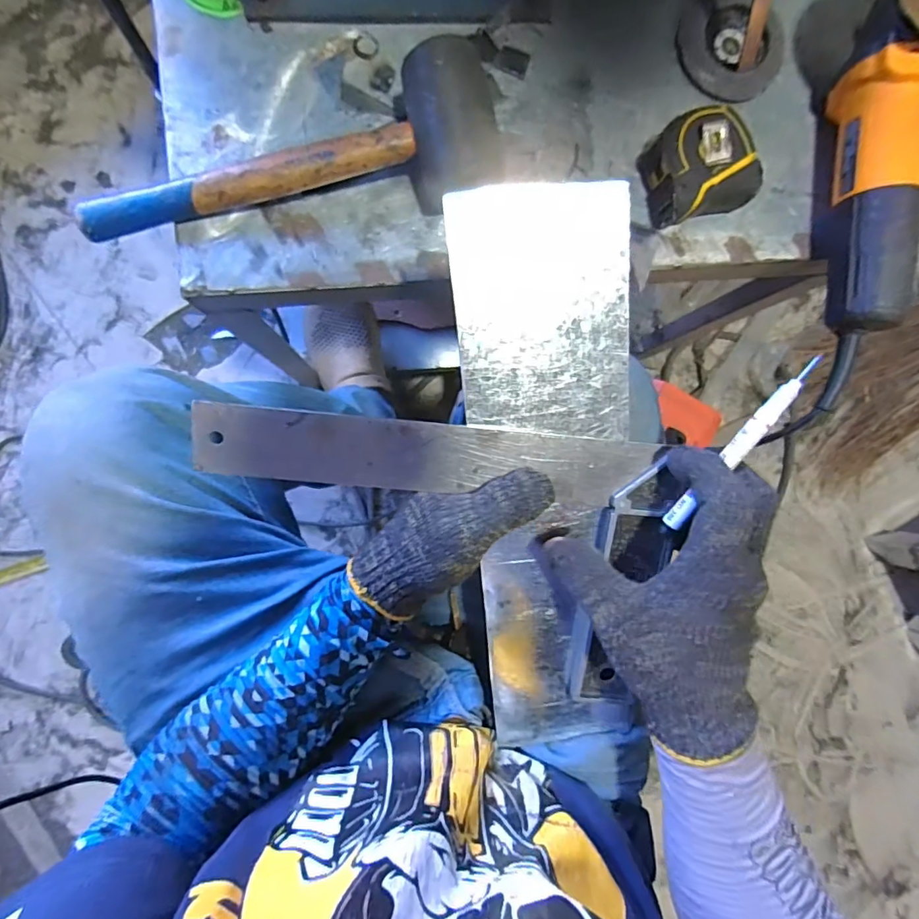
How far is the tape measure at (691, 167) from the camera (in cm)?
41.0
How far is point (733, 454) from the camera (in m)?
0.285
